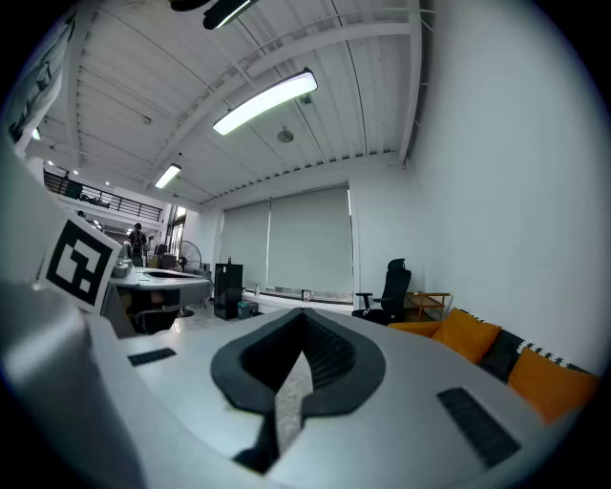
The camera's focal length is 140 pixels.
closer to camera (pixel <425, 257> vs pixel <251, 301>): pixel <425, 257>
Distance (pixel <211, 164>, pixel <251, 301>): 281cm
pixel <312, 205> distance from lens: 271cm
